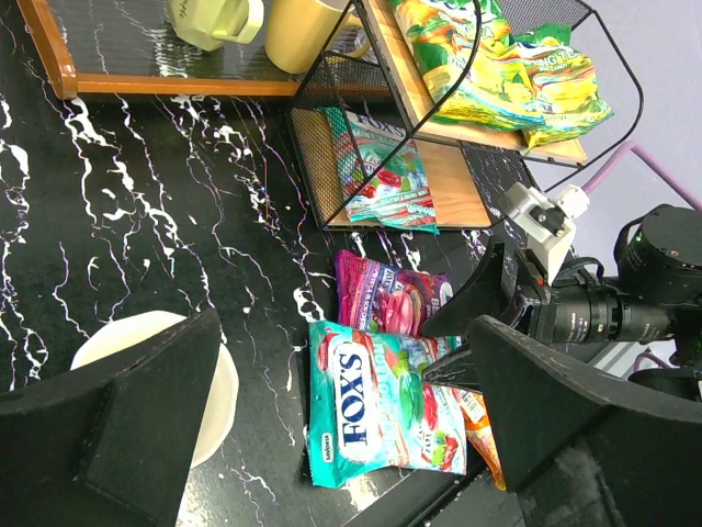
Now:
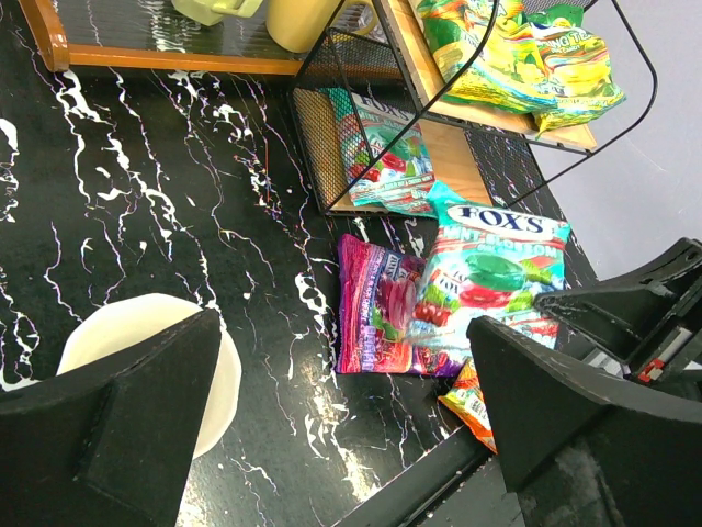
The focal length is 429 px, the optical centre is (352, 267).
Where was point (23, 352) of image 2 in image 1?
[33, 367]
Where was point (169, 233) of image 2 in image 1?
[171, 250]
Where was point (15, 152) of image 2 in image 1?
[26, 176]
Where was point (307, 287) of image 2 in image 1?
[305, 300]
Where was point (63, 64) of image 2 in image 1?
[71, 92]
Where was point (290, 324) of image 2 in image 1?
[288, 337]
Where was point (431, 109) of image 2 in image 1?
[421, 129]
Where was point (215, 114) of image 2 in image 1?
[216, 135]
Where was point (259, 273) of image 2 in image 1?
[258, 288]
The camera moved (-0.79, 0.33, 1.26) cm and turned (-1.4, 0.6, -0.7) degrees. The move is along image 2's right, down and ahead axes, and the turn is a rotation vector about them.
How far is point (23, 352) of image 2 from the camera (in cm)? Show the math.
In image 1: (33, 367)
Lens distortion: small
With the camera's turn undone = (33, 367) rotated by (1.4, -0.6, 0.7) degrees = (27, 353)
Shift in x = 27 - 23 = 4 px, too small to triangulate
Depth ≈ 26.5 cm
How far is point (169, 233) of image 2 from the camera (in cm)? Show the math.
In image 1: (171, 250)
Lens distortion: small
With the camera's turn undone = (171, 250) rotated by (1.4, -0.6, 0.7) degrees = (166, 237)
Shift in y = 237 - 233 = 4 px, too small to triangulate
Depth ≈ 34.7 cm
